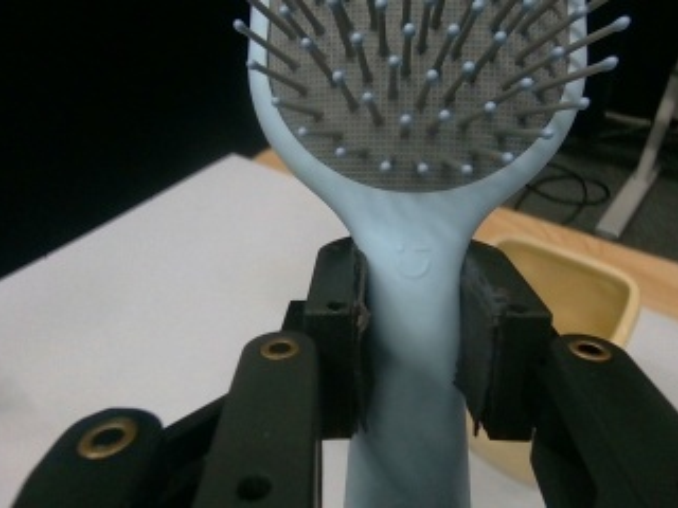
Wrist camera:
Is the distance from the camera to the hairbrush @ [412, 263] greater than the distance to the spot @ [571, 286]? -> no
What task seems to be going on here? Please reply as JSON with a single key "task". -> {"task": "holding a hairbrush upright by its handle in a gripper"}
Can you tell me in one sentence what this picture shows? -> A black two-jawed gripper holds a light blue hairbrush above a white surface, with a yellowish container behind it and a dark background.
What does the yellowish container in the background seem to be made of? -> Probably plastic
